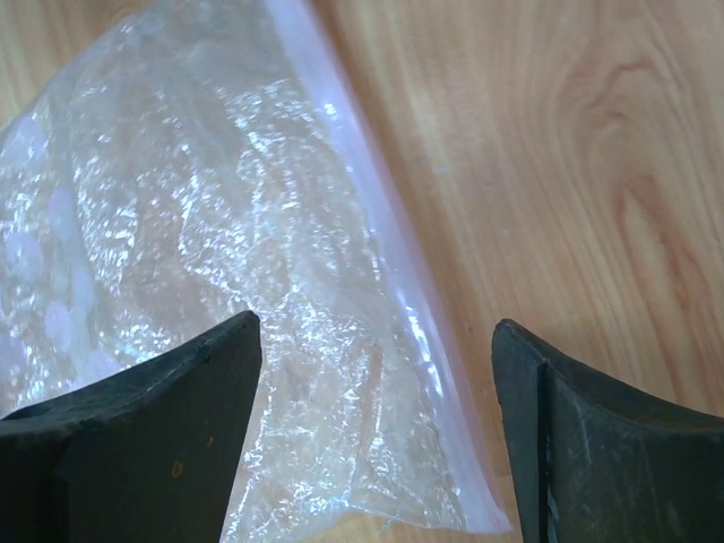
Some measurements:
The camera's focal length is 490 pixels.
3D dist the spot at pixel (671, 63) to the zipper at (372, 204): 115 millimetres
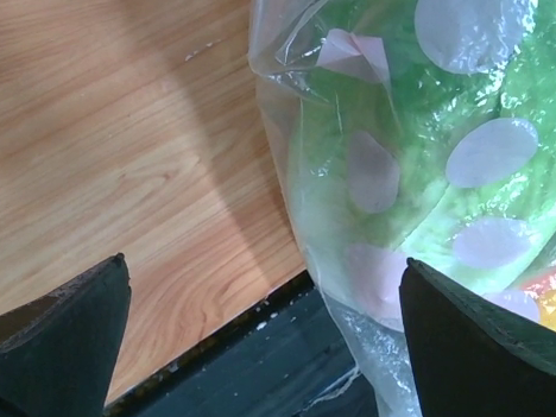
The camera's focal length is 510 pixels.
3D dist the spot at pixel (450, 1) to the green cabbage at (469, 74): 19 millimetres
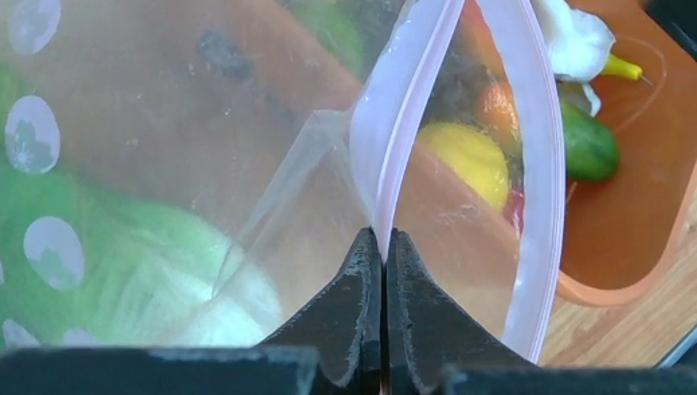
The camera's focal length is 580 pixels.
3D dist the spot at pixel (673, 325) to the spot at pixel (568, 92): 299 millimetres
